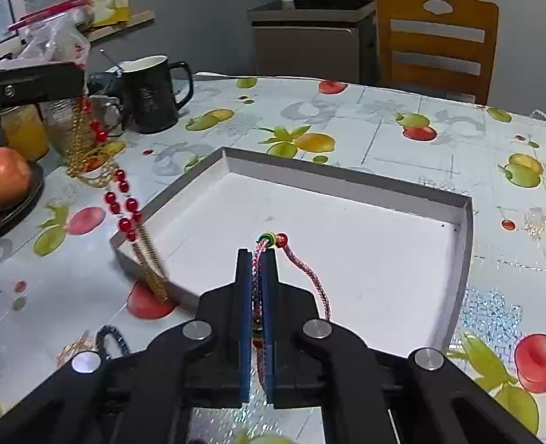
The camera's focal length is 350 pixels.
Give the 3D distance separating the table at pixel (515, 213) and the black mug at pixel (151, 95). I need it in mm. The 3D distance between the table at pixel (515, 213) and the black mug at pixel (151, 95) comes to 536 millimetres.
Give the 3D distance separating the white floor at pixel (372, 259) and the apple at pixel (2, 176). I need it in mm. The 3D distance between the white floor at pixel (372, 259) and the apple at pixel (2, 176) comes to 461 millimetres.
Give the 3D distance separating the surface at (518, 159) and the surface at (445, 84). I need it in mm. The 3D distance between the surface at (518, 159) and the surface at (445, 84) comes to 746 millimetres.
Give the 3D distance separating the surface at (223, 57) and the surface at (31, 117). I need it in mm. The 3D distance between the surface at (223, 57) and the surface at (31, 117) comes to 1169 millimetres.
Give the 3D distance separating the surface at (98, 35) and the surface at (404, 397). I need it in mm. The 3D distance between the surface at (98, 35) and the surface at (404, 397) comes to 1201 millimetres.
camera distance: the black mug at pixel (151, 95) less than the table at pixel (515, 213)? Nope.
